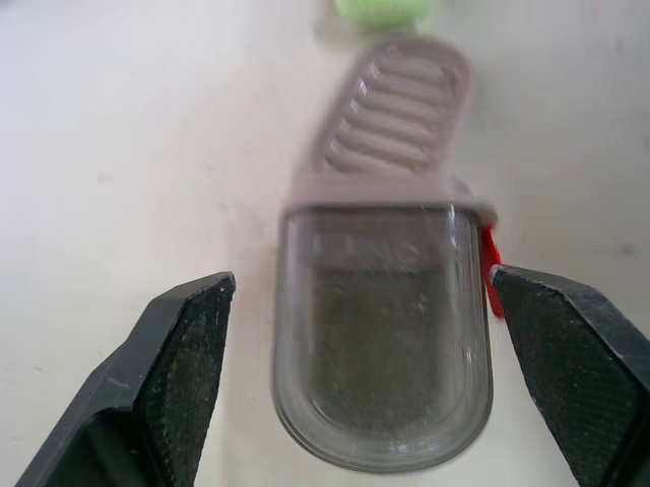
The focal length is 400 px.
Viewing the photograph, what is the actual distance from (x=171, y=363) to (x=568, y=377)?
0.228 feet

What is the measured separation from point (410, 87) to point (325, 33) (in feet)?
0.196

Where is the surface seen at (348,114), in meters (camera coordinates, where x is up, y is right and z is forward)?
(0.061, 0.010, 0.188)

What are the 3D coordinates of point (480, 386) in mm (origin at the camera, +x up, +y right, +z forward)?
(-37, 40, 104)

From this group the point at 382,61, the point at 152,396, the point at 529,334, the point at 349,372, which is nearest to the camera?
the point at 152,396

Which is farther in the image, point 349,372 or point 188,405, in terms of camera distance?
point 349,372

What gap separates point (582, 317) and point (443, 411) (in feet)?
0.153

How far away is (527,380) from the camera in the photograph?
0.287ft

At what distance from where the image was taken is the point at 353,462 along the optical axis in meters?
0.101

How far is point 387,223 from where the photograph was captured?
11.6 centimetres

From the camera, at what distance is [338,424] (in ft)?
0.336

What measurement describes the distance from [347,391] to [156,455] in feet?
0.178

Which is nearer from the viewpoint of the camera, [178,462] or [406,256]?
[178,462]

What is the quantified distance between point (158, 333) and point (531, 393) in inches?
3.03

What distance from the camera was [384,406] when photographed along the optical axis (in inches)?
3.98

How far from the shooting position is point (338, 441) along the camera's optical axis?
0.102m

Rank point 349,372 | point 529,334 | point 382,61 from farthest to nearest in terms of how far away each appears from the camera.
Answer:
point 382,61 > point 349,372 > point 529,334

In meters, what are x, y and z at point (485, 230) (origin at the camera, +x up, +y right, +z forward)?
(0.005, 0.056, 0.141)

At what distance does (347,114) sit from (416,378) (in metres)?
0.129

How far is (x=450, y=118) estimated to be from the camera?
181 mm

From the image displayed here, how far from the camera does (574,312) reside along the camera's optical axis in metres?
0.070

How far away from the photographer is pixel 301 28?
0.217 meters

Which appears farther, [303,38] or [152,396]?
[303,38]
